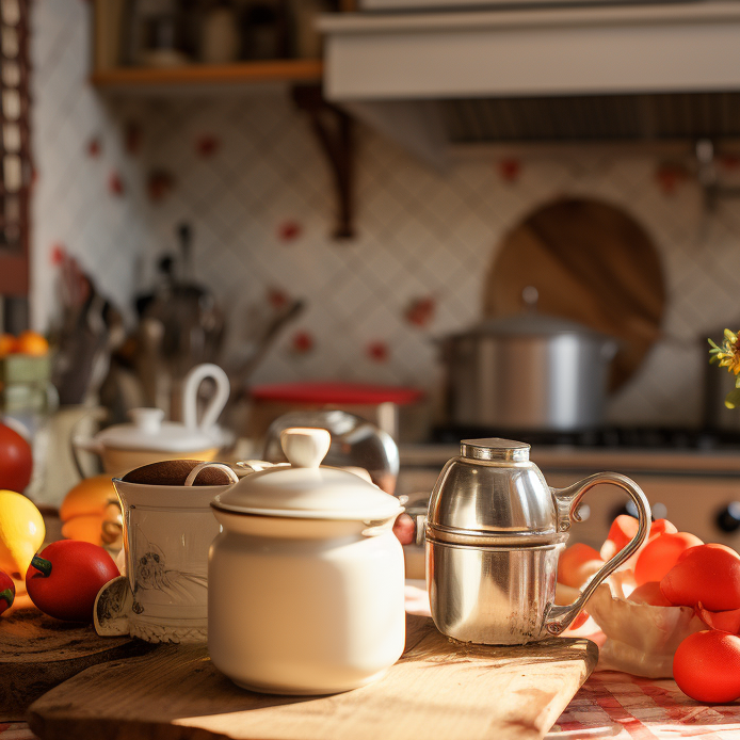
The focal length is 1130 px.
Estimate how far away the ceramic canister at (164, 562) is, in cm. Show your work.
Endpoints: (178, 460), (150, 641)
True size ~ 14.1 cm
Size in the image = sqrt((178 - 150)**2 + (641 - 460)**2) = 183 px
Depth = focal length * true size / size in the image = 1130 * 14.1 / 183 = 87.1 cm
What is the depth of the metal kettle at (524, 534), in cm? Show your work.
Endpoints: (425, 527), (650, 527)
True size ~ 17.1 cm
Size in the image = 650 - 425 = 225 px
Depth = focal length * true size / size in the image = 1130 * 17.1 / 225 = 85.9 cm
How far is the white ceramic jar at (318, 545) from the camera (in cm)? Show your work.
Endpoints: (305, 427), (305, 694)
True size ~ 17.2 cm
Size in the image = 694 - 427 = 267 px
Depth = focal length * true size / size in the image = 1130 * 17.2 / 267 = 72.8 cm
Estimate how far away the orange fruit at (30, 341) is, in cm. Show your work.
Endpoints: (15, 345), (48, 345)
True size ~ 6.3 cm
Size in the image = 48 - 15 = 33 px
Depth = focal length * true size / size in the image = 1130 * 6.3 / 33 = 215.7 cm
